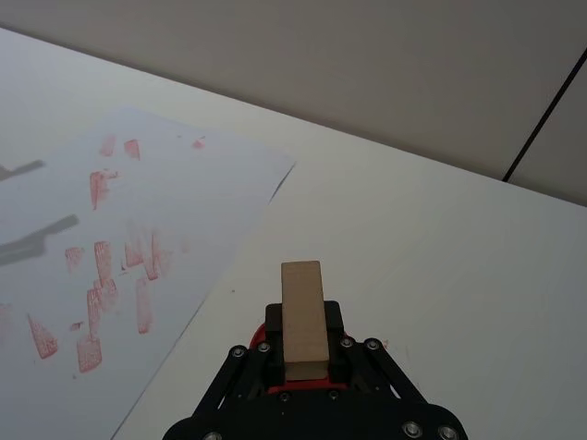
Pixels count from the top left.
[INFO] closer: the spot at pixel (346,316) or the spot at pixel (330,116): the spot at pixel (346,316)
[INFO] closer: the spot at pixel (342,365) or the spot at pixel (511,91): the spot at pixel (342,365)
[INFO] closer: the spot at pixel (421,140) or the spot at pixel (42,136): the spot at pixel (42,136)
[INFO] line length the spot at pixel (421,140) to the spot at pixel (346,316): 23 centimetres
